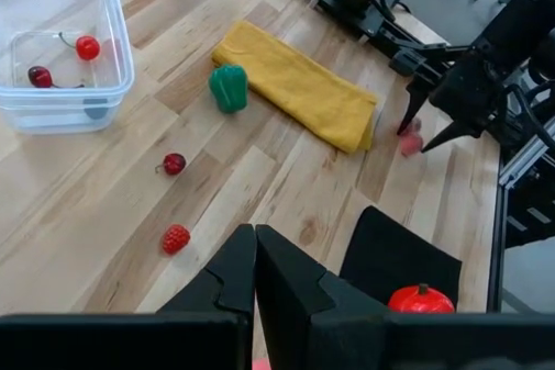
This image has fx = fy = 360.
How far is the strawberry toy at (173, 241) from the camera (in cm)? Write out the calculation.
Real size ≈ 2.8 cm
Edge pixels: (166, 253), (183, 227)
Apparent size = √((183 - 166)² + (253 - 227)²) = 31 px
Depth = focal length · real size / apparent size = 360 · 2.8 / 31 = 32.5 cm
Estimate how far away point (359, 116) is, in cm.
49.8
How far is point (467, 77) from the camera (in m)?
0.427
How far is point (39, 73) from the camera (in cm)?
35.6
